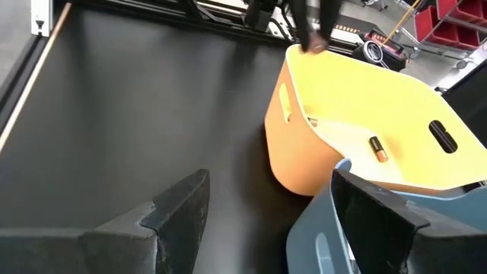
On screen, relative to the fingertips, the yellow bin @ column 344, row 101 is higher.
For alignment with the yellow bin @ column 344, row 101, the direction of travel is right.
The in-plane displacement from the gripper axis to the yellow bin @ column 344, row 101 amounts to 158 millimetres right and 34 millimetres down.
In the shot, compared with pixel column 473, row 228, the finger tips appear higher.
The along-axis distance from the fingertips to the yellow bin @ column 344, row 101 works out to 324 millimetres.
